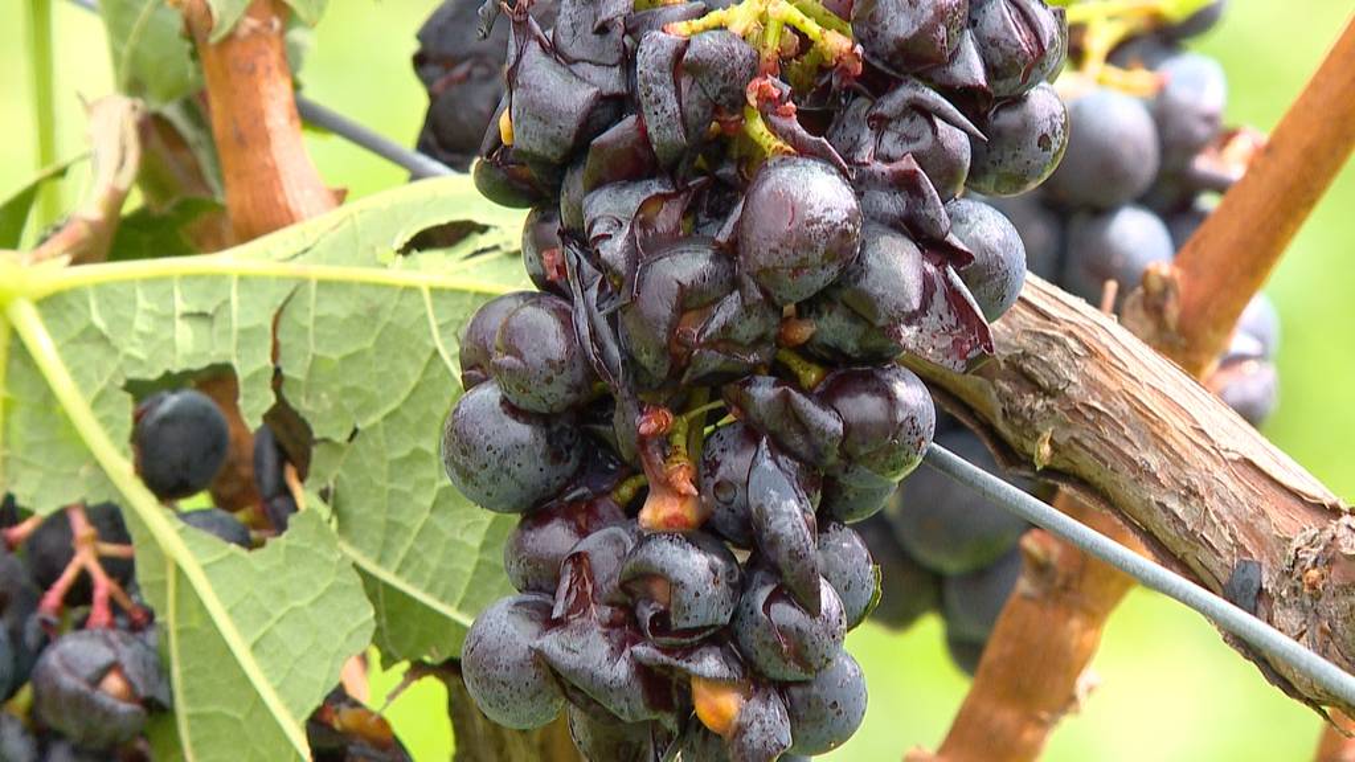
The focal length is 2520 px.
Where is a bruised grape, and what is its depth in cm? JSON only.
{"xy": [511, 663], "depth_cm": 28.0}
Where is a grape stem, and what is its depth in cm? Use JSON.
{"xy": [97, 580], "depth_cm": 37.7}
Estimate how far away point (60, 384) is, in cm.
37.7
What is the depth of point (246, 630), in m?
0.370
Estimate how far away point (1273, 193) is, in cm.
36.8
